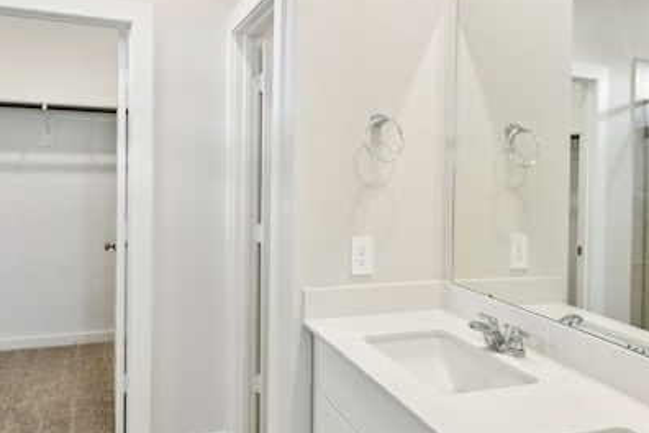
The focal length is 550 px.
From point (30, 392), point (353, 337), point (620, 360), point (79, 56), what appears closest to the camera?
point (620, 360)

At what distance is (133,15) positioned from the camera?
7.98ft

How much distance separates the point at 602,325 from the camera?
4.41ft

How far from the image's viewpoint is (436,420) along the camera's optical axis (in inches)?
42.6

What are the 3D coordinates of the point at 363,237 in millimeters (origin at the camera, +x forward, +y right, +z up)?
(1827, 130, -66)

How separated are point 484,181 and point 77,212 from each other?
3.41 meters

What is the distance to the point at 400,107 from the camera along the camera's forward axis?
1.85m

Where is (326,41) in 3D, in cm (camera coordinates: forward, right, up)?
(174, 1, 56)

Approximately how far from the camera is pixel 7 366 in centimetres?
380

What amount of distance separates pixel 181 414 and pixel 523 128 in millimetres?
2034

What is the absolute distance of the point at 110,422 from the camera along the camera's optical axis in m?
3.00

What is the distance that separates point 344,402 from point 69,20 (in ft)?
6.58

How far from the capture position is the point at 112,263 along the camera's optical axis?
436 cm

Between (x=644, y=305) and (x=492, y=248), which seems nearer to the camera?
(x=644, y=305)

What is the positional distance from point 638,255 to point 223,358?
1987 millimetres

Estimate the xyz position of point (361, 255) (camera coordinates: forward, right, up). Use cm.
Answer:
(183, 12, -13)

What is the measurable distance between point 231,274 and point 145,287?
39 cm

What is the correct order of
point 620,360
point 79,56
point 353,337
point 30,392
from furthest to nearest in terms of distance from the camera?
point 79,56 > point 30,392 > point 353,337 > point 620,360

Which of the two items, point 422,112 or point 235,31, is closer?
point 422,112

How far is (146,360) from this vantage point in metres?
2.57

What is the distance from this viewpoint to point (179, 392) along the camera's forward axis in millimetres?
2663

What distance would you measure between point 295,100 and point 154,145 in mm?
1069
